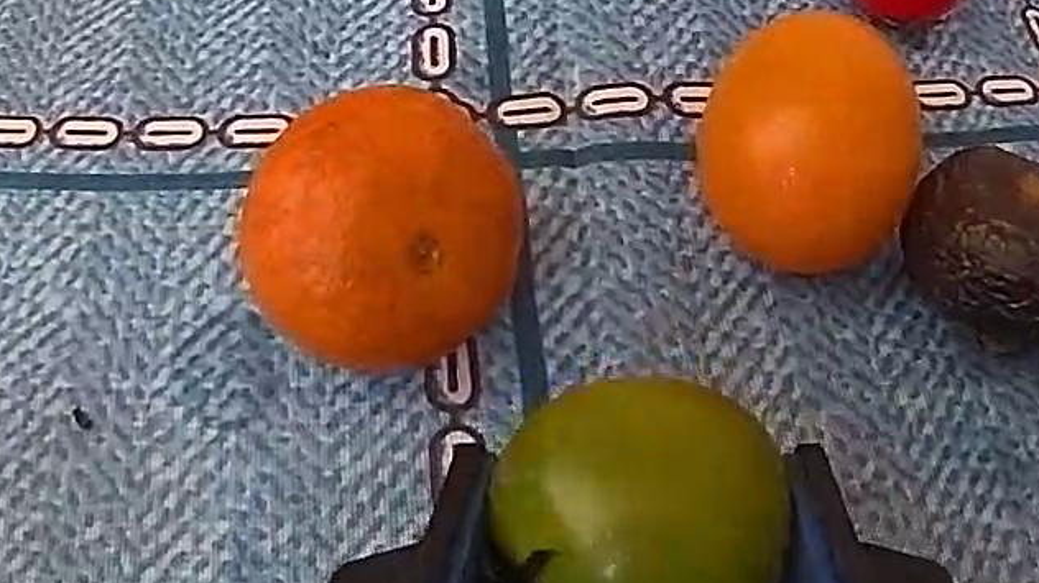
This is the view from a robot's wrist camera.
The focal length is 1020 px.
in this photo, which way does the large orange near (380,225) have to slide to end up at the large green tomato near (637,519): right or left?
Right
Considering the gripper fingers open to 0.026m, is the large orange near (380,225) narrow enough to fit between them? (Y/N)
N
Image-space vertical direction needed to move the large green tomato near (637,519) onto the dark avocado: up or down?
Up
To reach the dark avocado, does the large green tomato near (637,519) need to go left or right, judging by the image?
Right
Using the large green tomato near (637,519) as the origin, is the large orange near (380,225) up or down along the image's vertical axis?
Up
